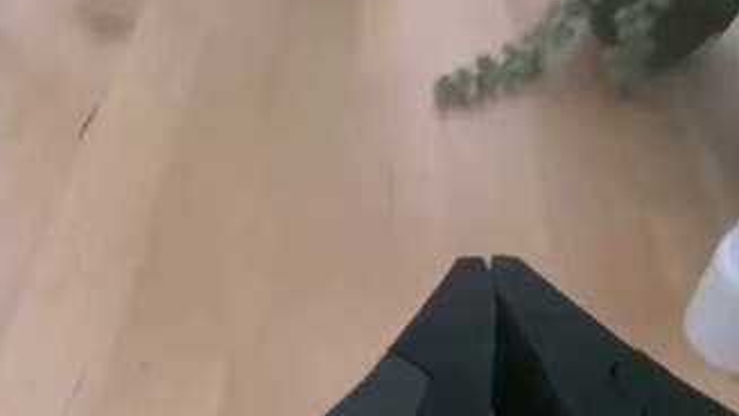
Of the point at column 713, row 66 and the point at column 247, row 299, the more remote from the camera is the point at column 713, row 66.
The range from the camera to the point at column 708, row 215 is three hundred forty-three millimetres.
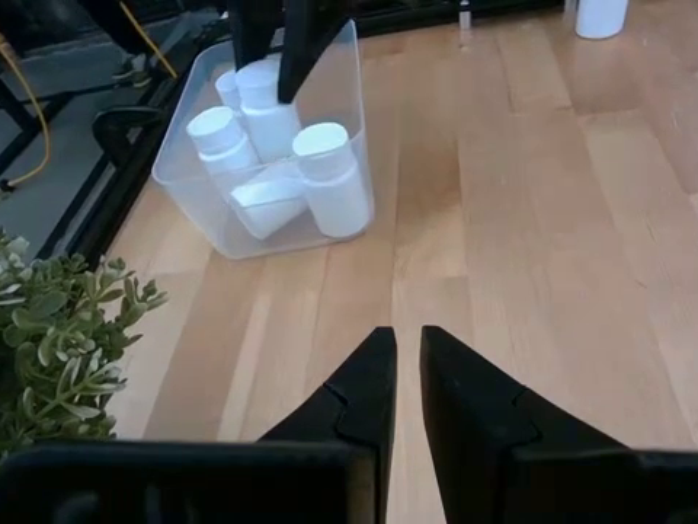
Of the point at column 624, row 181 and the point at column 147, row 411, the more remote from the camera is the point at column 624, row 181.
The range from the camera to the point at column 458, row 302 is two hundred eighty-three millimetres.
